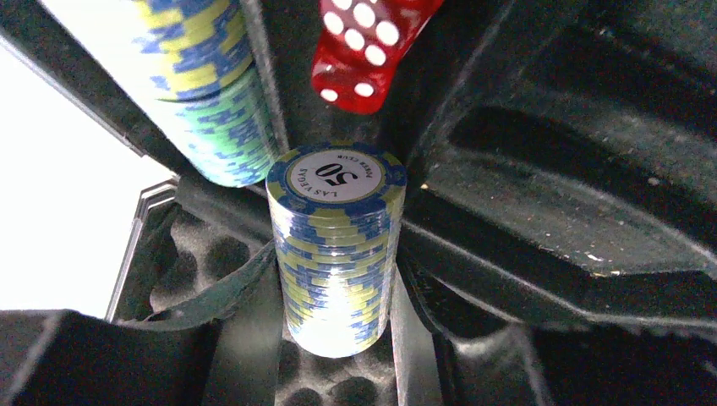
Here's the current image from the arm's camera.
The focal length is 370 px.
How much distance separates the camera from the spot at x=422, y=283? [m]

The depth is 0.097 metres.

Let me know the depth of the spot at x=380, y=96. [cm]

I'd estimate 8.3 centimetres.

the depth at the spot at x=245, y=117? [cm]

Depth: 10.4 centimetres.

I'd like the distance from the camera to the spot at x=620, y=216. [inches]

About 4.2 inches from the camera.

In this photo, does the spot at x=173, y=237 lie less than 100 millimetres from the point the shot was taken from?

No.

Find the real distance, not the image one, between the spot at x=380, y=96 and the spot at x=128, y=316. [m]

roughly 0.202 metres

